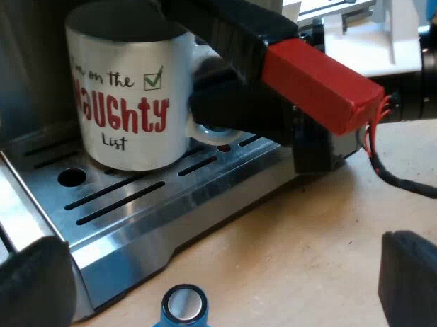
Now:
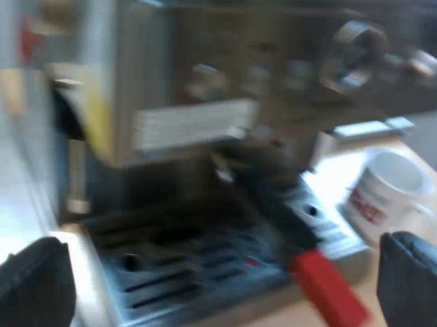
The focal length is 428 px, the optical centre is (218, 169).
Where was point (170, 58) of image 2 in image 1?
out of view
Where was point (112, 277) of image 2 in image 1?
[48, 197]
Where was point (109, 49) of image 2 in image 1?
out of view
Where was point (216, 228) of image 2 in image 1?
hidden
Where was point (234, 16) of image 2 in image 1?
out of view
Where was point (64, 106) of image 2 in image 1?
out of view
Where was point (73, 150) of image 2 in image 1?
out of view
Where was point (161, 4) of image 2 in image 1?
out of view
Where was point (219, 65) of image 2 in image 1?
out of view
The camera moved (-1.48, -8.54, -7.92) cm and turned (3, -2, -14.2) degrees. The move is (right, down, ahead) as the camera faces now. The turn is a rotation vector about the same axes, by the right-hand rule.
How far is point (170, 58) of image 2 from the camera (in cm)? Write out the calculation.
Match in image 1: out of view, so can't triangulate
Depth by eye ≈ 19.4 cm
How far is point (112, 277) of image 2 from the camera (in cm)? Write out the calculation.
Match in image 1: (48, 197)
Lens distortion: small
Without the rotation = (48, 197) rotated by (-3, 2, 14.2) degrees = (60, 178)
Disparity in y = 178 − 277 = -99 px
Pixels from centre = 178 − 169 = 9 px
Depth = (focal length × move down − pixels from centre × move ahead) ÷ disparity = (428 × (-8.54) − 9 × (-7.92)) ÷ (-99) = (-3655.12 − (-71.28)) ÷ (-99) = -3583.84 ÷ (-99) = 36.2 cm
